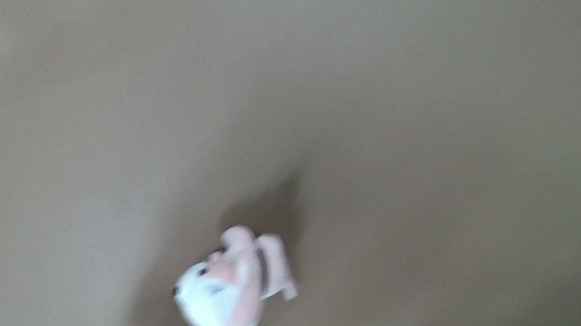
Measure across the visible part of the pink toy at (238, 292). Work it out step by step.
Actual size ≈ 10.1 cm
Edges: (207, 261), (261, 314)
Size in the image = √((261 − 207)² + (314 − 261)²) = 76 px
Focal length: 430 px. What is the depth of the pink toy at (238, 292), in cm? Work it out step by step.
Depth = focal length × actual size ÷ size in the image = 430 × 10.1 ÷ 76 = 57.1 cm
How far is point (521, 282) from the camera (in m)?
0.65
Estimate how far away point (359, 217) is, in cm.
63.3
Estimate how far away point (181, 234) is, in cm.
67.8
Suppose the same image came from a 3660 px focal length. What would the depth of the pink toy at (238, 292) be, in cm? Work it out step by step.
Depth = focal length × actual size ÷ size in the image = 3660 × 10.1 ÷ 76 = 486.4 cm
